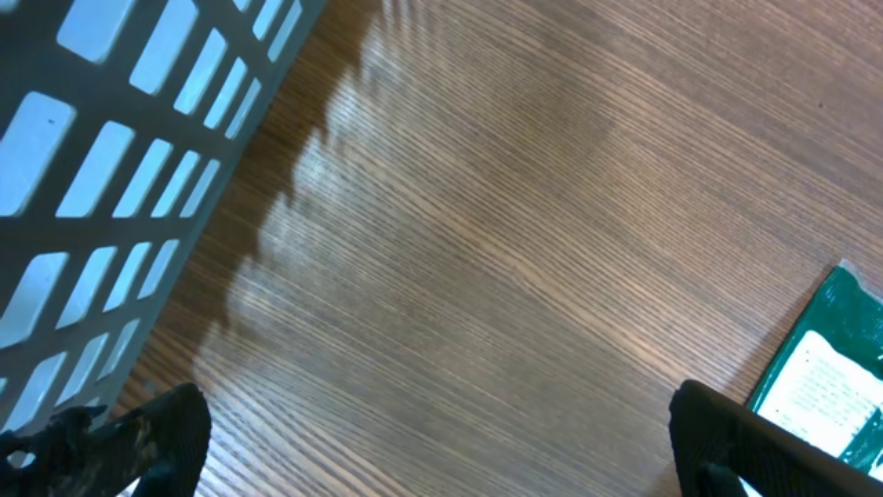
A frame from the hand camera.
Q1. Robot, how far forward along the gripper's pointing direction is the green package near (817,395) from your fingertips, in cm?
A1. Looks like 11 cm.

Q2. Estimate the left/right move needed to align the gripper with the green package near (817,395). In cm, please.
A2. 20 cm to the right, more or less.

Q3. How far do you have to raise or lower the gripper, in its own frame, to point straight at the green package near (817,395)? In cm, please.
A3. It's 10 cm down.

